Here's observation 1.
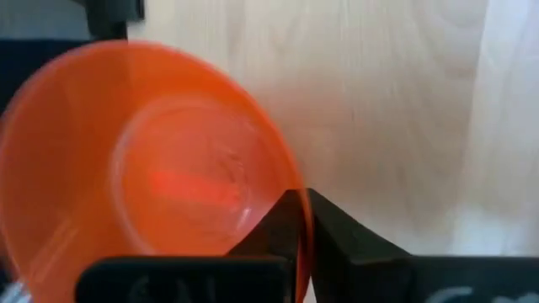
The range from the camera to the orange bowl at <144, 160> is 13 centimeters.
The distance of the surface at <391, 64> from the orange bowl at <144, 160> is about 12 centimeters.
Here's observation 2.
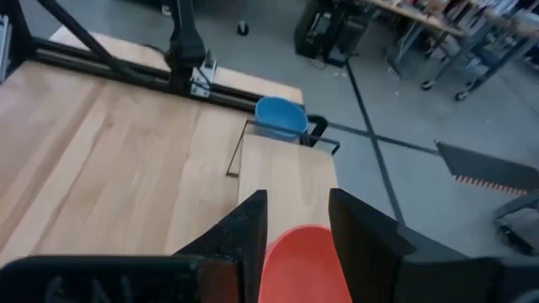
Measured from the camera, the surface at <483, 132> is 315 centimeters away.
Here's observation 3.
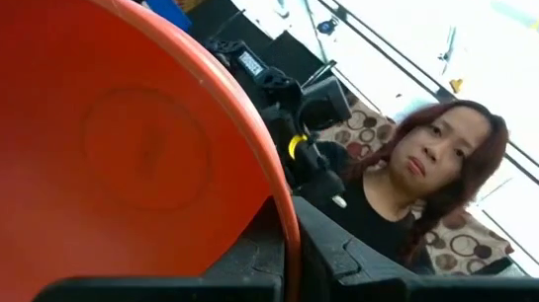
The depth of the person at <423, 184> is 68 centimeters.
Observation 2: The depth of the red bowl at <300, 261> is 34 centimeters.
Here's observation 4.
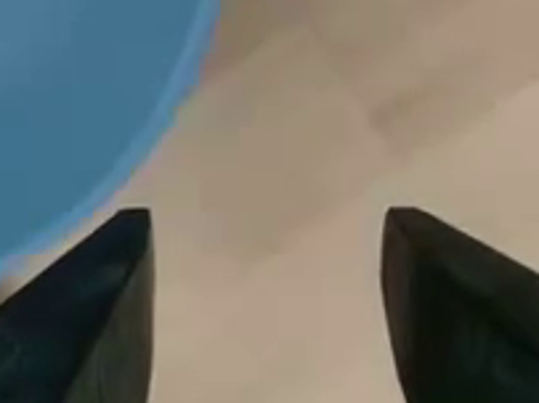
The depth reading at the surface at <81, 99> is 18 centimeters.
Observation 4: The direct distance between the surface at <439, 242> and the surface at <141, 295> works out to 3 centimeters.
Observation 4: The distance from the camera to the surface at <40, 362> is 7 centimeters.
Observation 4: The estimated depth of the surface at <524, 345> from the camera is 8 centimeters.
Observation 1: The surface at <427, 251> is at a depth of 11 centimeters.
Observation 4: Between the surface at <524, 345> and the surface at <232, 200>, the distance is 16 centimeters.
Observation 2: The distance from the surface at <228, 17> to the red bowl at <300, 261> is 311 centimeters.
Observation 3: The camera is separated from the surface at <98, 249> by 14 centimeters.
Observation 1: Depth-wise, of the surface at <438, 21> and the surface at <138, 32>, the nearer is the surface at <438, 21>.
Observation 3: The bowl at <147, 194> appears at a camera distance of 14 centimeters.
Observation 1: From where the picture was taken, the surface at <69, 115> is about 11 centimeters away.
